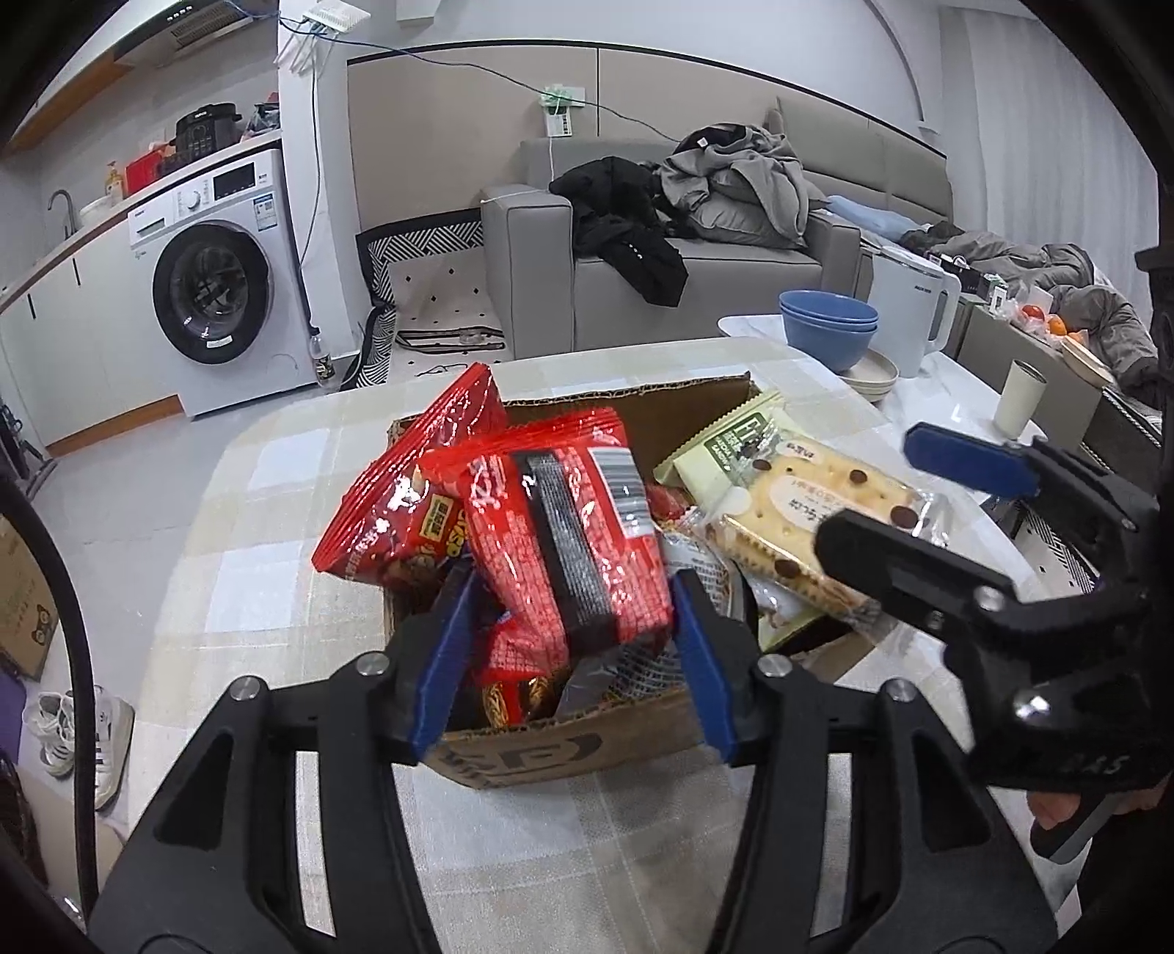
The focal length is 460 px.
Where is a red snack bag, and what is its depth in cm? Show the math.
Pixel: (552, 494)
Endpoints: (480, 565), (647, 507)
Size in the image = √((647 - 480)² + (565 - 507)²) = 177 px
Physical size ≈ 4.5 cm
Distance from the camera = focal length · physical size / size in the image = 460 · 4.5 / 177 = 11.7 cm
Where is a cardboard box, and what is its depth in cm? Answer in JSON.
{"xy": [662, 415], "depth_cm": 32.0}
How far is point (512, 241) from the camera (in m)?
1.511
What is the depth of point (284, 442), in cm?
50.1
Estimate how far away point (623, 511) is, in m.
0.116
